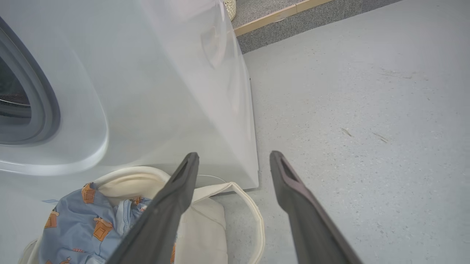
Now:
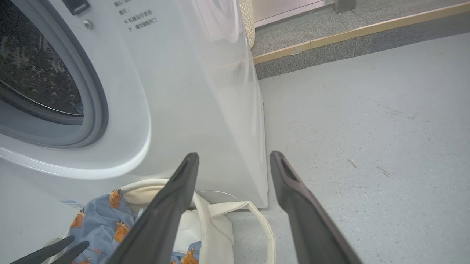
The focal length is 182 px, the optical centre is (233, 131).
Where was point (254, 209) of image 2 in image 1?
[239, 191]
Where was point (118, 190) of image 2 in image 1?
[90, 184]
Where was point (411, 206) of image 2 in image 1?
[412, 171]
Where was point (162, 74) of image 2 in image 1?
[89, 32]
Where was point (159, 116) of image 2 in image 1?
[105, 91]
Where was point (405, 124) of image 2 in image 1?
[402, 86]
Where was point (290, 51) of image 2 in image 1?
[275, 17]
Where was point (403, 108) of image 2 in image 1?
[399, 68]
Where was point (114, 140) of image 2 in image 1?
[73, 129]
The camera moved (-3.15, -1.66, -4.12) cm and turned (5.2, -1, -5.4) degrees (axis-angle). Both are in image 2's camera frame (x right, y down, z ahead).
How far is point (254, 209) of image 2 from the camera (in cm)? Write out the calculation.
Match in image 1: (239, 191)
Lens distortion: small
Without the rotation = (239, 191) rotated by (-5.2, 1, 5.4) degrees = (236, 210)
Parallax in x = 236 - 254 = -18 px
Pixels from centre = 236 - 233 = 3 px
Depth = (focal length * move right - pixels from centre * move ahead) / parallax = (182 * (-3.15) - 3 * (-4.12)) / (-18) = (-573.3 - (-12.36)) / (-18) = -560.94 / (-18) = 31.2 cm
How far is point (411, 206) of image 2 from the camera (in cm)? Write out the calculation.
Match in image 1: (412, 171)
Lens distortion: too large to triangulate
Depth ~ 37.6 cm
